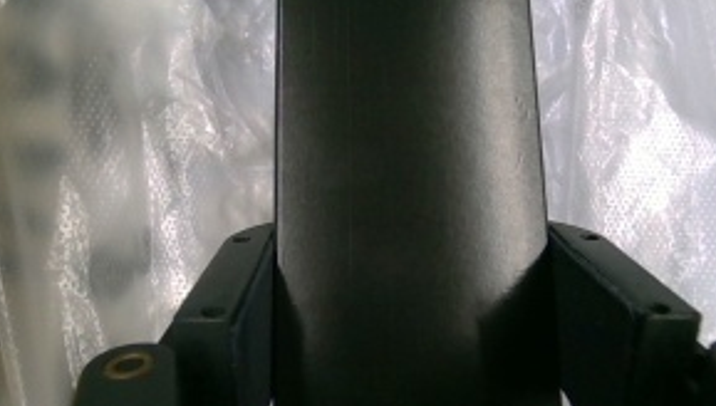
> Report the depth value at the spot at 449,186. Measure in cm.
about 8.8cm
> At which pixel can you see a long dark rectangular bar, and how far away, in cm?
405,177, 8.8cm
